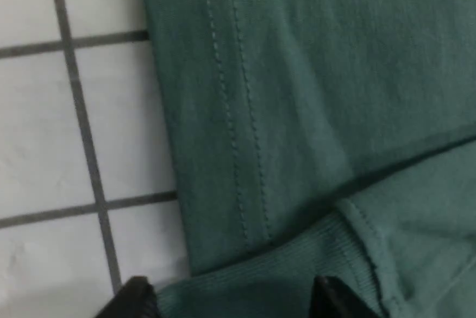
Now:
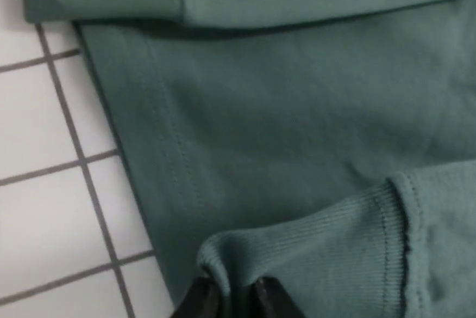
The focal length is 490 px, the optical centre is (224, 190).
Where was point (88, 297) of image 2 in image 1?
out of view
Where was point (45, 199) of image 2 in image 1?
out of view
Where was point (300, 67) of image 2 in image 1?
out of view
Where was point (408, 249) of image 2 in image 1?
moved
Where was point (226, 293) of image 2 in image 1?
on the gripper
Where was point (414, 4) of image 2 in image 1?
out of view
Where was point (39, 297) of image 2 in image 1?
out of view
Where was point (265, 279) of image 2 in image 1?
on the gripper
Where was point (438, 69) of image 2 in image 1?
out of view
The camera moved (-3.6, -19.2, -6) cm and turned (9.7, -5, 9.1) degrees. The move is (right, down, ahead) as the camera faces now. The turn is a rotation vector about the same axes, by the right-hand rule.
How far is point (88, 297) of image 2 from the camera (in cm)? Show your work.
In image 1: out of view, so can't triangulate
Depth by eye ≈ 17.7 cm
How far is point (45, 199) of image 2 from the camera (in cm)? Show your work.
In image 1: out of view, so can't triangulate
Depth by eye ≈ 17.5 cm
